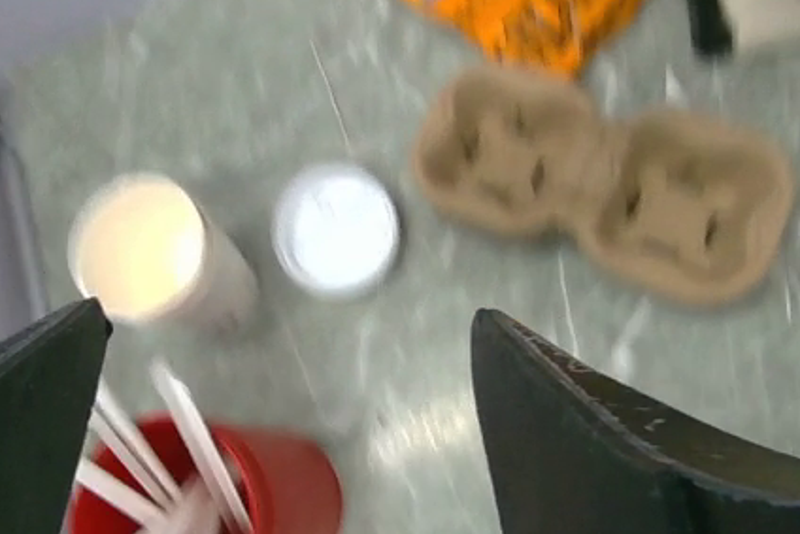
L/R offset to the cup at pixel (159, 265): Left: 0.089 m
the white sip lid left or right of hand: Right
